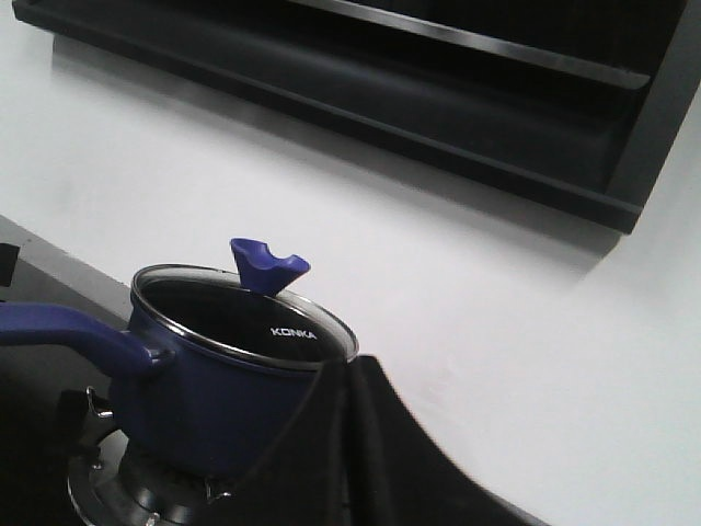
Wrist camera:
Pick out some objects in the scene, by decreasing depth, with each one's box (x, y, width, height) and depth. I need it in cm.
black wall shelf: [14, 0, 687, 232]; 51.3 cm
dark blue cooking pot: [0, 239, 357, 238]; 33.6 cm

